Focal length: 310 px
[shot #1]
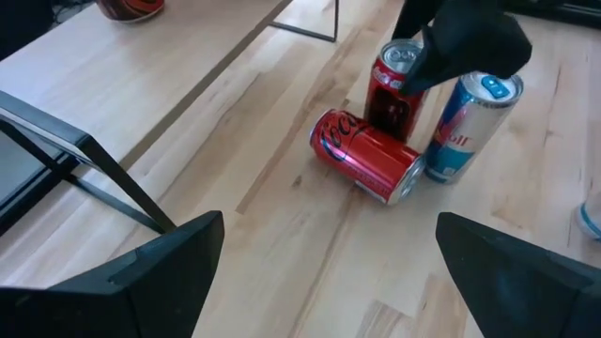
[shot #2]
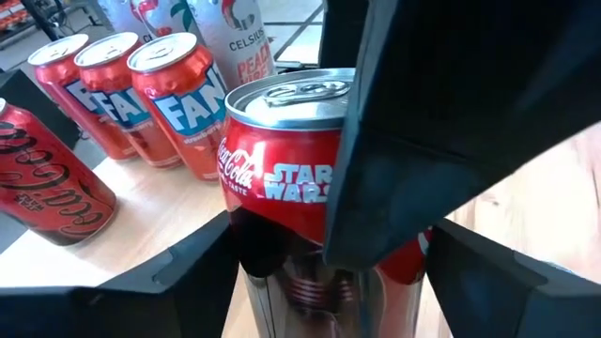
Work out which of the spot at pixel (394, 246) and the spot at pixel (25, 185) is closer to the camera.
the spot at pixel (394, 246)
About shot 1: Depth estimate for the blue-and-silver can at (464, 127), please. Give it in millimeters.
284 millimetres
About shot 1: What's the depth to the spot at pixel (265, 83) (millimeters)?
472 millimetres
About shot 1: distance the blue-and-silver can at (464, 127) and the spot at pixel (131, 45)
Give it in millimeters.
331 millimetres
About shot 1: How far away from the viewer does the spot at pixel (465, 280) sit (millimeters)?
91 millimetres
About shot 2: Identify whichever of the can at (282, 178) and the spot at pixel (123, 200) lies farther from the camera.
the spot at pixel (123, 200)
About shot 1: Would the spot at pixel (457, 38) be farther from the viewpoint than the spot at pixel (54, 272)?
no
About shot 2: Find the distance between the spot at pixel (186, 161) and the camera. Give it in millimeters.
277 millimetres
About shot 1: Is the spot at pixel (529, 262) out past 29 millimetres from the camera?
yes
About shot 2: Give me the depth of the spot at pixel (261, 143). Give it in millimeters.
74 millimetres
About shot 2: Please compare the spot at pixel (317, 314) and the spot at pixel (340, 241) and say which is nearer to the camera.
the spot at pixel (340, 241)
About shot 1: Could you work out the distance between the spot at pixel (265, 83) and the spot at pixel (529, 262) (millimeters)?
448 millimetres
